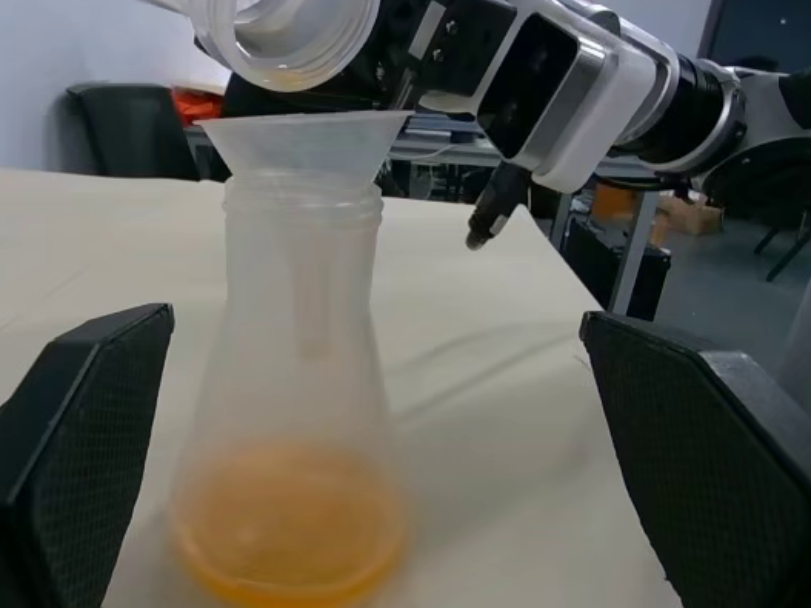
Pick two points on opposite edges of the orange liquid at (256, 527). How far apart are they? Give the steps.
Real size ≈ 8.6 cm
Endpoints: (176, 527), (405, 527)
Apparent size = 405 − 176 = 229 px
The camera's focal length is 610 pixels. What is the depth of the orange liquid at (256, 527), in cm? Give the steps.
Distance from the camera = focal length × real size / apparent size = 610 × 8.6 / 229 = 22.9 cm
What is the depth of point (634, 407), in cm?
8.3
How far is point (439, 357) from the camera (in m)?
0.370
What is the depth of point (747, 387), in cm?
6.7
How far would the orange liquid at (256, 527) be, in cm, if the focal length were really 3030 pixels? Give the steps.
Distance from the camera = focal length × real size / apparent size = 3030 × 8.6 / 229 = 113.8 cm
